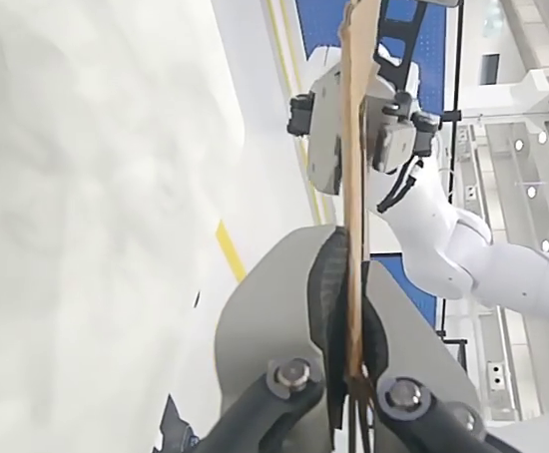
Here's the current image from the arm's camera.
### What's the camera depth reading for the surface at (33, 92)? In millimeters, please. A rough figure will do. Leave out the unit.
315

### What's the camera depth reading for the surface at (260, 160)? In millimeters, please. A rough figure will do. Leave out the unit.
2719

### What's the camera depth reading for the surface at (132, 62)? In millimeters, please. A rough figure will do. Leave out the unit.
426

